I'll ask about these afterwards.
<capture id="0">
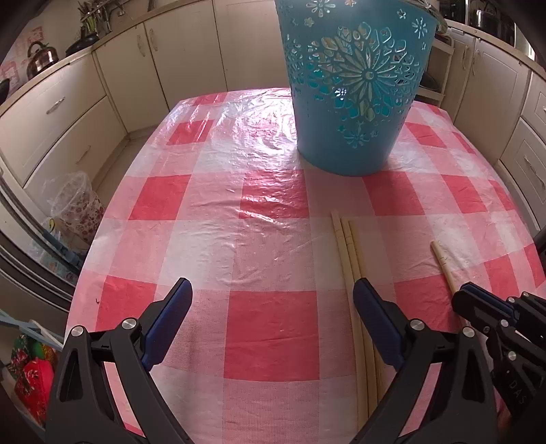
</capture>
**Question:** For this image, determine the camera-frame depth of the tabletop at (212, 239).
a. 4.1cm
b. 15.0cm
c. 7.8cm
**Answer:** b. 15.0cm

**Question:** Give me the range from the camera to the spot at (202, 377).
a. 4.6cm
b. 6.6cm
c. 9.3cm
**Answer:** c. 9.3cm

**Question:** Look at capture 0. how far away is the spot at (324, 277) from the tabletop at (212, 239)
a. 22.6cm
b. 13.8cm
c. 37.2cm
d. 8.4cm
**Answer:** d. 8.4cm

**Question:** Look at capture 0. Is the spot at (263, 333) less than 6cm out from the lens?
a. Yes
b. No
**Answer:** b. No

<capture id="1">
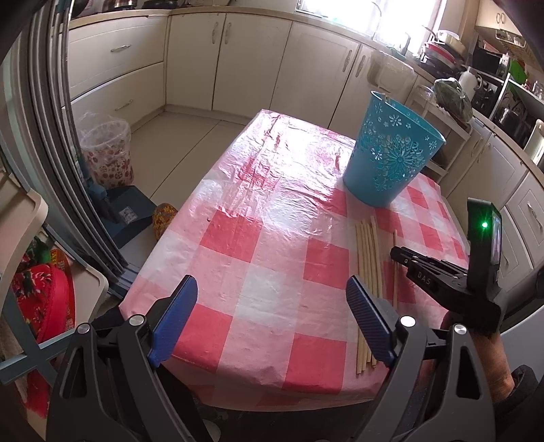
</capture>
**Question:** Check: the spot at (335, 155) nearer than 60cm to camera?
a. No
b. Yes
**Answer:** b. Yes

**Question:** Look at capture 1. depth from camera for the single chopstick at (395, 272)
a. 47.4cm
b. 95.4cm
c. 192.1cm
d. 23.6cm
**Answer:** d. 23.6cm

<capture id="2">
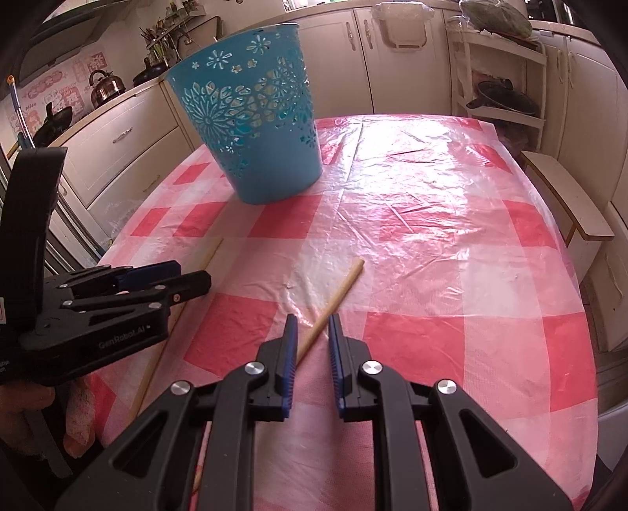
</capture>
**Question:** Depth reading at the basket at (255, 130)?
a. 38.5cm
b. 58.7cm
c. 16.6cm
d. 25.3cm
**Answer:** c. 16.6cm

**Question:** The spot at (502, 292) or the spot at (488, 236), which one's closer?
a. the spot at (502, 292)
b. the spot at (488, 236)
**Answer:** a. the spot at (502, 292)

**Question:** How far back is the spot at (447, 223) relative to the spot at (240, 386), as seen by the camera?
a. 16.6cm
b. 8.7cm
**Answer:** b. 8.7cm

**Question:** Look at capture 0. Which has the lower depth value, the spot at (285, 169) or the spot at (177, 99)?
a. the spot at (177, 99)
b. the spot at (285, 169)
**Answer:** b. the spot at (285, 169)

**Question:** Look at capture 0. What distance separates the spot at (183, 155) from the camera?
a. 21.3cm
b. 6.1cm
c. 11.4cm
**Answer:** a. 21.3cm

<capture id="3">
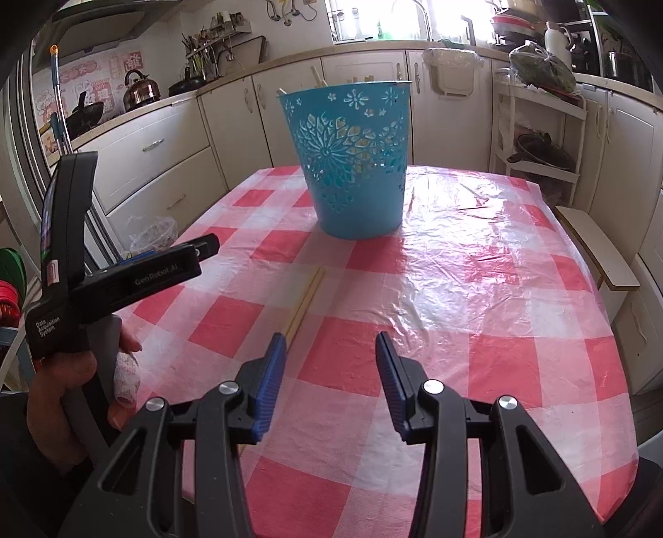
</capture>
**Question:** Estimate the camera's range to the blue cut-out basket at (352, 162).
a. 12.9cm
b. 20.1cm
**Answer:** b. 20.1cm

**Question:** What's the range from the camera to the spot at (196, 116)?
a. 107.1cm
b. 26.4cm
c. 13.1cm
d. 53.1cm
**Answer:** a. 107.1cm

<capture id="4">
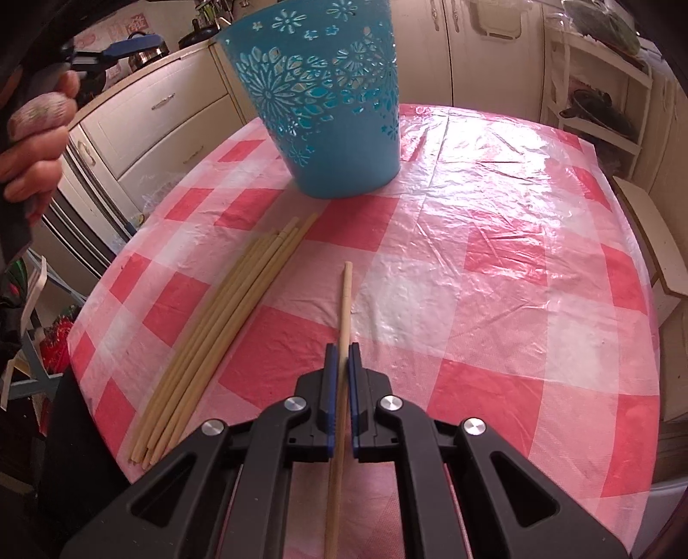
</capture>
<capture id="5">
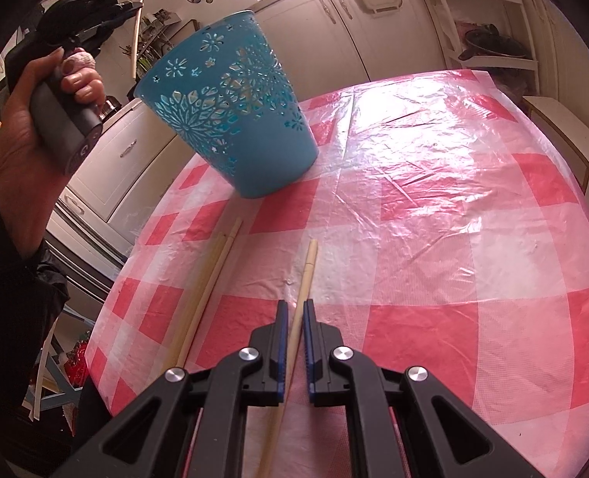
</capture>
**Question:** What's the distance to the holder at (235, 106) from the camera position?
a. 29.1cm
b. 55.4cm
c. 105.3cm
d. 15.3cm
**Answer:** d. 15.3cm

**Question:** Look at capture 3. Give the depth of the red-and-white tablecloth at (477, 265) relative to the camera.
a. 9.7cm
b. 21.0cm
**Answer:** b. 21.0cm

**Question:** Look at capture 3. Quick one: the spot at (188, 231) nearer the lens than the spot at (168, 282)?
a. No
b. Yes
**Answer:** a. No

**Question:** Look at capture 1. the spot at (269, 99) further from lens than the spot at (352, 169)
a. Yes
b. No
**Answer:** a. Yes

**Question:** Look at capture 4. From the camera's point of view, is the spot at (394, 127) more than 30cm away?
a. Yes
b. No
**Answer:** b. No

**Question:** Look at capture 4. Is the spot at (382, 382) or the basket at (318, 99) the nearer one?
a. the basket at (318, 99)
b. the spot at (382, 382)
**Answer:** b. the spot at (382, 382)

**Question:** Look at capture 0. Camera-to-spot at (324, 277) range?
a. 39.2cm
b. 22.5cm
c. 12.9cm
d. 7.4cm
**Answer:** c. 12.9cm

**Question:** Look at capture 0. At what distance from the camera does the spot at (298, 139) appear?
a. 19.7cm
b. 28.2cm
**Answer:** a. 19.7cm

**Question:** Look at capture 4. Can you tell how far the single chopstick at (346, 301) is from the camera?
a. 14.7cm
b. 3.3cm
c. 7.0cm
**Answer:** a. 14.7cm

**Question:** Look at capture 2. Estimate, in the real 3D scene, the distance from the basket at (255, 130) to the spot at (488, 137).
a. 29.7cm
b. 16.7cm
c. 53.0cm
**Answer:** a. 29.7cm

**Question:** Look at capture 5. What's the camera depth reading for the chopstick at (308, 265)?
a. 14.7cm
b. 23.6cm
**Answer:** a. 14.7cm

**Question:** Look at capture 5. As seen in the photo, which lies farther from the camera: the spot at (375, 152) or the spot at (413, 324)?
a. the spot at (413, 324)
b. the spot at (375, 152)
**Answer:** b. the spot at (375, 152)

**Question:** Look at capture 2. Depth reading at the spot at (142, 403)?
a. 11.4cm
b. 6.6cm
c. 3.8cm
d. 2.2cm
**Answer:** a. 11.4cm

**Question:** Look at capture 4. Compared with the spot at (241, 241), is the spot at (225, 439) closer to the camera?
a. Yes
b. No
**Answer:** a. Yes

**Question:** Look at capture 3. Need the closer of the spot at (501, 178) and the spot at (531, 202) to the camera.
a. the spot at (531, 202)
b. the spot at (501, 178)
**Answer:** a. the spot at (531, 202)

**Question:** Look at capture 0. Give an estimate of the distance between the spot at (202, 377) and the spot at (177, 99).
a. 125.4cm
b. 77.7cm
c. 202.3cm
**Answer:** a. 125.4cm

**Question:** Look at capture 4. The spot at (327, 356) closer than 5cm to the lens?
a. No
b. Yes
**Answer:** a. No

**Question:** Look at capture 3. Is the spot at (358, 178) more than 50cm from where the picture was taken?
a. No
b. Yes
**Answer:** a. No

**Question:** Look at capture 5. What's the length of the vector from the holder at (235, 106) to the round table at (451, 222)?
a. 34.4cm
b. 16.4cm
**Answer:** b. 16.4cm

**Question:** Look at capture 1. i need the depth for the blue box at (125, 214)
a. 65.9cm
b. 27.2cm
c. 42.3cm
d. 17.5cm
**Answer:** a. 65.9cm

